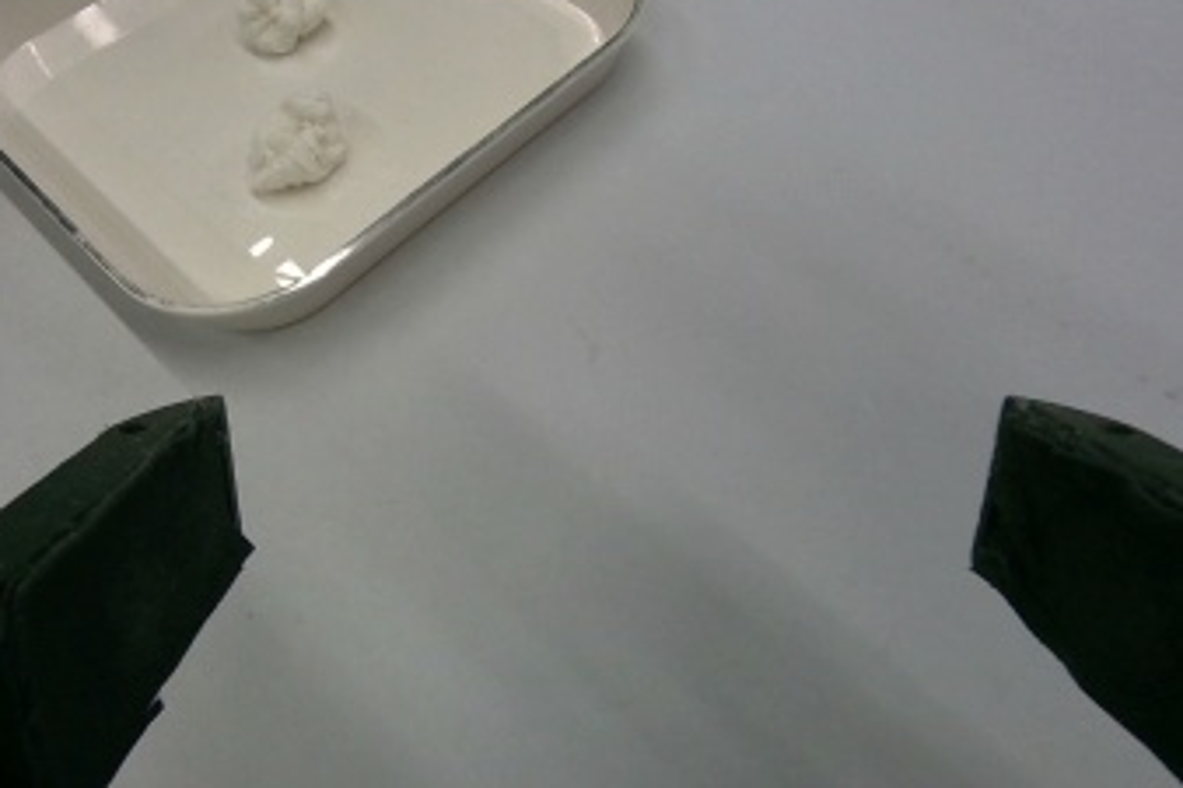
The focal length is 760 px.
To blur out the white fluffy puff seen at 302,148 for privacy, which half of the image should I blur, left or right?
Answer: left
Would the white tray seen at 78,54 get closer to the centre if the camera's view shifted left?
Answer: yes
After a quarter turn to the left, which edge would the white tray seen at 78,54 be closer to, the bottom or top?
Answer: bottom
